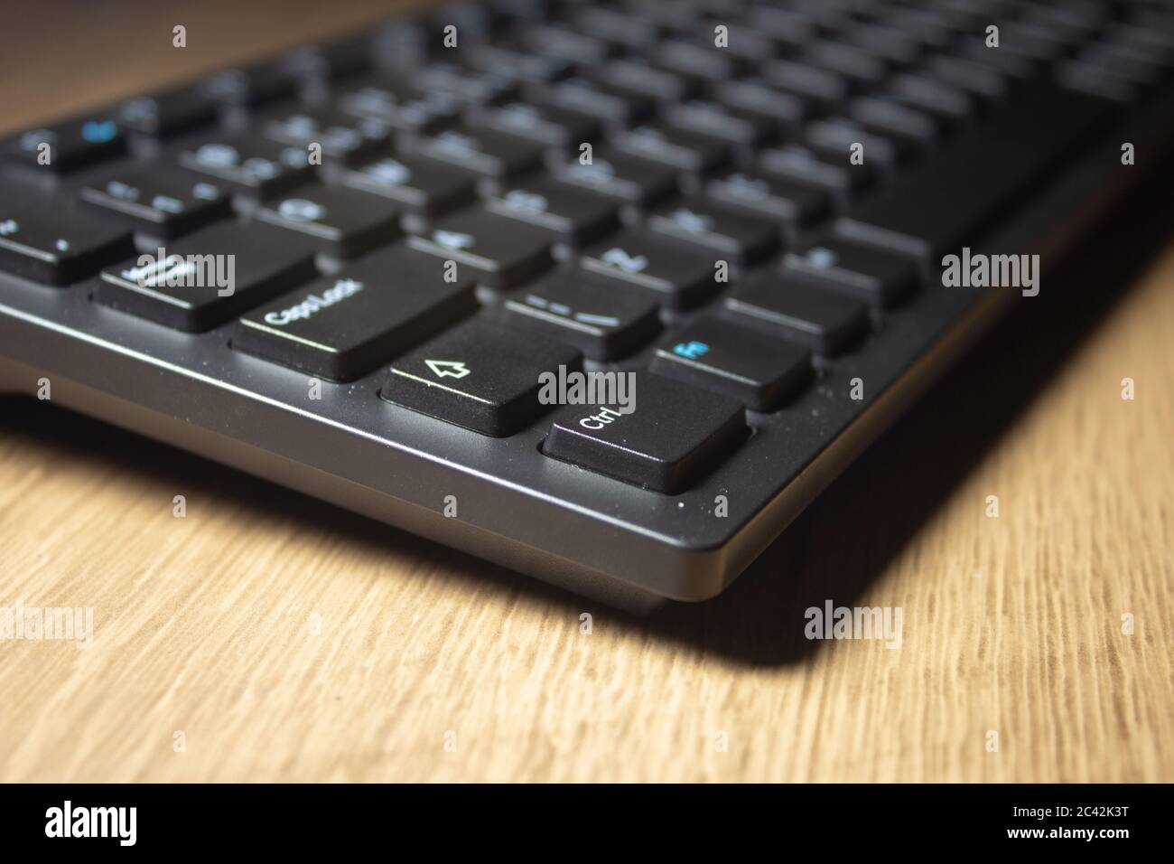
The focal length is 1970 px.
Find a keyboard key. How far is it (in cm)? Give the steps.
Position in the image: (977, 175)
Edges: (869, 243), (1092, 98)
Size in pixels = sqrt((1092 - 869)**2 + (243 - 98)**2) = 266 px
Actual size ~ 4.2 cm
Distance = focal length * actual size / size in pixels = 1970 * 4.2 / 266 = 31.1 cm
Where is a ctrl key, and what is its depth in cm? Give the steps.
Position in the image: (650, 434)
Edges: (543, 446), (744, 427)
Size in pixels = sqrt((744 - 543)**2 + (446 - 427)**2) = 202 px
Actual size ~ 2.3 cm
Distance = focal length * actual size / size in pixels = 1970 * 2.3 / 202 = 22.4 cm
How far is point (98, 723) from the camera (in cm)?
21.3
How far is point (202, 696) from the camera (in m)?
0.217
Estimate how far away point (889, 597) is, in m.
0.240
